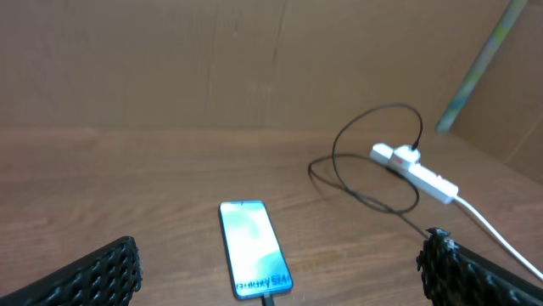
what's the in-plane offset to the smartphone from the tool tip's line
left 1.9 cm / down 21.6 cm
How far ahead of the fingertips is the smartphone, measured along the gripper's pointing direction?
19.1 cm
